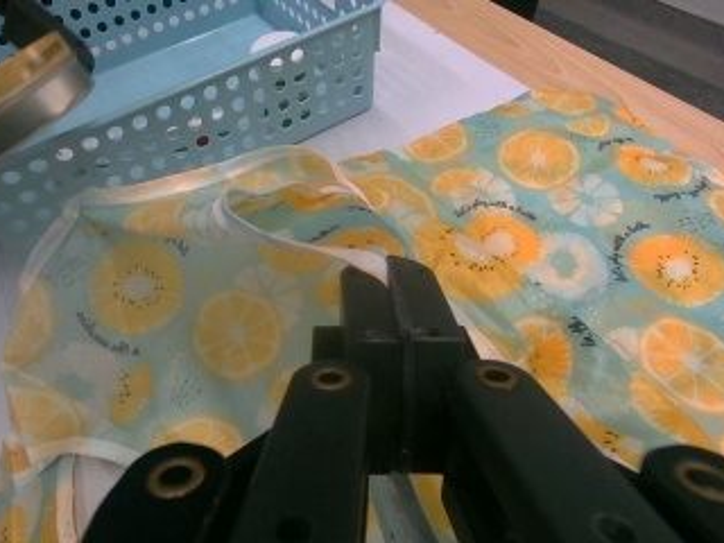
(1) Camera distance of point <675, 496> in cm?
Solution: Approx. 5.6 centimetres
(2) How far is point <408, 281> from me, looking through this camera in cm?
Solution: Approx. 11.1 centimetres
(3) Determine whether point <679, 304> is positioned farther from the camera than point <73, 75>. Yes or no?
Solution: Yes
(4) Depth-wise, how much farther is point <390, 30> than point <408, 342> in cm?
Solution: Approx. 35.3 centimetres
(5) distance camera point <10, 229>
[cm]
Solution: Approx. 27.4 centimetres
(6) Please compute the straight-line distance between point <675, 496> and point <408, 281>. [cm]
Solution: Approx. 6.4 centimetres
